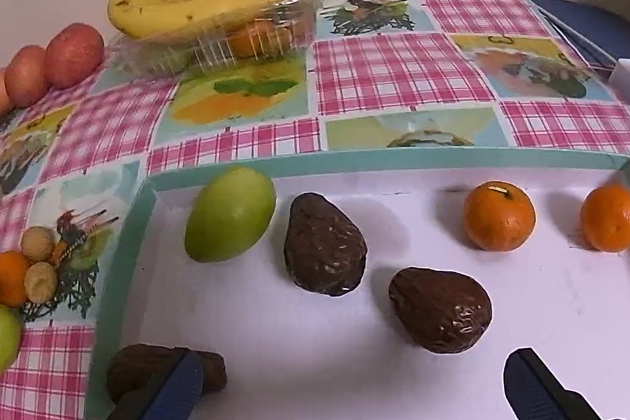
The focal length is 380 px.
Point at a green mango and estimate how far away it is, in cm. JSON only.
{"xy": [230, 214], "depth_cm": 16.4}
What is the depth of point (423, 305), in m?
0.147
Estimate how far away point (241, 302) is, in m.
0.176
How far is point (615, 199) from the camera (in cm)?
15.7
